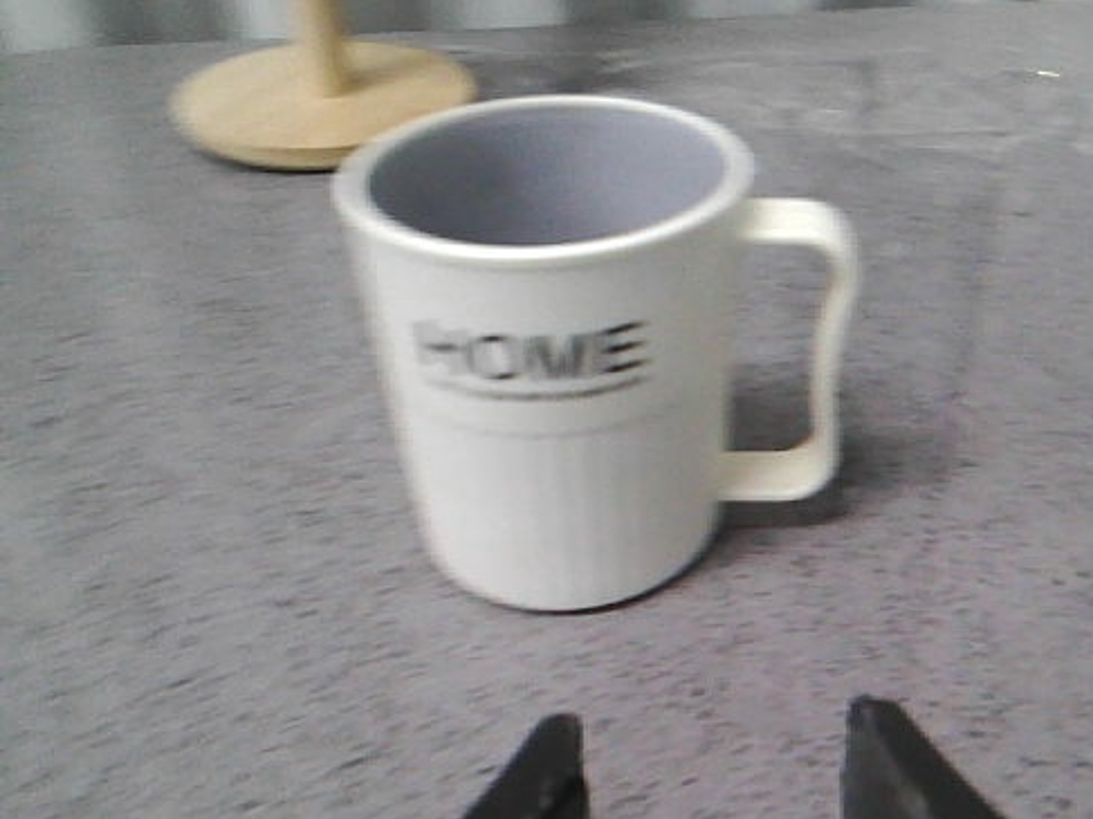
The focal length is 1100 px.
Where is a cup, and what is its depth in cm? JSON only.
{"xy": [607, 346], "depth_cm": 21.6}
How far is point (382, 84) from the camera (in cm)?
50.7
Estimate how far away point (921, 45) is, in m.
0.590
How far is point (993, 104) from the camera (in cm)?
52.3
